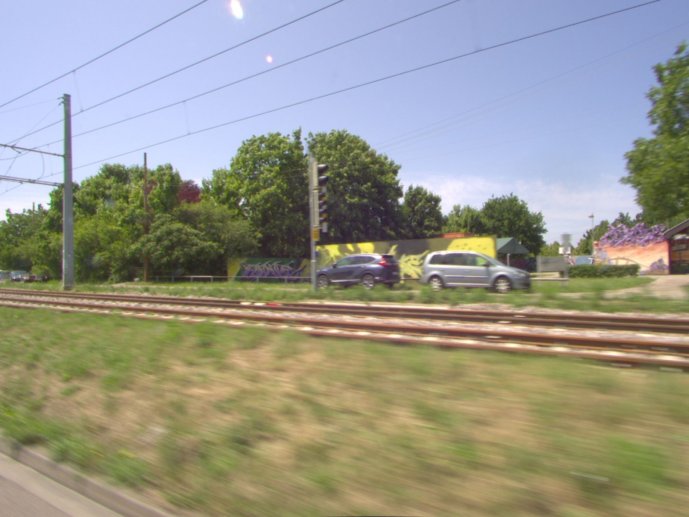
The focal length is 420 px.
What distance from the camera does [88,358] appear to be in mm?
5151

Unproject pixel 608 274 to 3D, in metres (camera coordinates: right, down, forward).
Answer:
(21.17, 1.23, 32.56)

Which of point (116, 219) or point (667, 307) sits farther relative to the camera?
point (116, 219)

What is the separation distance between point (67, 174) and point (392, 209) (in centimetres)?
2924

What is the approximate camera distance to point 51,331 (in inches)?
263

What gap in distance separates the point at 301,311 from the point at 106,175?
1971 inches

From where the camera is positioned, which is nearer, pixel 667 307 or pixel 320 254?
pixel 667 307

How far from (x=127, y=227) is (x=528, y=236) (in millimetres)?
56505

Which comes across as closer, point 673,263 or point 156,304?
point 156,304

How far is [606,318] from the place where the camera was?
8079 millimetres

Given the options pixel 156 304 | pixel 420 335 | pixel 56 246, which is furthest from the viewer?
pixel 56 246

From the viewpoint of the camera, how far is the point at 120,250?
3822cm

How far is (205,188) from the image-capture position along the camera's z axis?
130 ft

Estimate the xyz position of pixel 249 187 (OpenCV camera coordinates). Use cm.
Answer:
(-846, -613, 3858)

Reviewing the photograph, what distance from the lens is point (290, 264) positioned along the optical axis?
4034 cm

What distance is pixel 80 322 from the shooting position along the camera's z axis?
7.04 meters

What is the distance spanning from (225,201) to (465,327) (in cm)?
3435

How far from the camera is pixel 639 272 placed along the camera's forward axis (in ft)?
103

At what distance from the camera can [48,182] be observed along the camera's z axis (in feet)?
82.6

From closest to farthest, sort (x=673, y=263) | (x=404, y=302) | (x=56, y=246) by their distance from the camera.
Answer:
(x=404, y=302) → (x=673, y=263) → (x=56, y=246)

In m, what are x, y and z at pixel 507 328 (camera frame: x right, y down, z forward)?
(2.83, 1.17, 7.15)

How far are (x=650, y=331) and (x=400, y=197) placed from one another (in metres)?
44.0

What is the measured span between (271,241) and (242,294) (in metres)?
31.0
